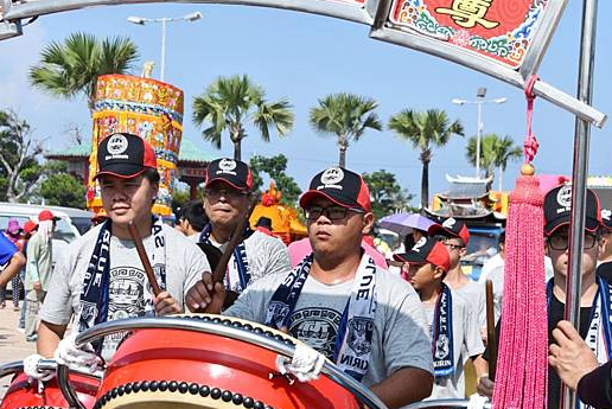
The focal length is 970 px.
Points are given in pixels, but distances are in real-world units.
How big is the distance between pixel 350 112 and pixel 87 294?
39680 mm

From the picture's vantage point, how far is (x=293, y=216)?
13.7 m

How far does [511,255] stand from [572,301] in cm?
21

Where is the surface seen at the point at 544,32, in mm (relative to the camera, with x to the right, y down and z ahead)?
(645, -464, 2630)

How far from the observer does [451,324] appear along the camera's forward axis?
583 centimetres

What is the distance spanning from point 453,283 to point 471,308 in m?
0.74

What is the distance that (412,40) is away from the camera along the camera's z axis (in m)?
2.77

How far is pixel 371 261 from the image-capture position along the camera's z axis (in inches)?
142

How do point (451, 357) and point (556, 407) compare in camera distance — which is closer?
point (556, 407)

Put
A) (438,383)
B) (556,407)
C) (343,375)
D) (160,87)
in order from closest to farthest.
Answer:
(343,375), (556,407), (438,383), (160,87)

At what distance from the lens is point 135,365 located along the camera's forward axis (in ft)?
7.53

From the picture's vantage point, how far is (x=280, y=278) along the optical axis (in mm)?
3678

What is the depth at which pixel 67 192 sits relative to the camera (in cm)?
4104

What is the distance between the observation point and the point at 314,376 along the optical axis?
2247 millimetres

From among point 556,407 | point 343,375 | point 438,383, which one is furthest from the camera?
point 438,383

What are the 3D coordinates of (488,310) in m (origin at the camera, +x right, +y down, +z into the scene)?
(0.50, 0.29, 2.67)

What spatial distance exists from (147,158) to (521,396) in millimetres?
1838

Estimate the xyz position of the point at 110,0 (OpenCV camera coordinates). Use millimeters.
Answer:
(-599, -626, 2972)

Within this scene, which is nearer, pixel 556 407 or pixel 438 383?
pixel 556 407

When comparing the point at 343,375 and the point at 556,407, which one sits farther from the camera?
the point at 556,407

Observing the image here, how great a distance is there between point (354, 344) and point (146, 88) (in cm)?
637

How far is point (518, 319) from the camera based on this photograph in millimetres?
2604

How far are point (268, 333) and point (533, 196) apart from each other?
0.84 metres
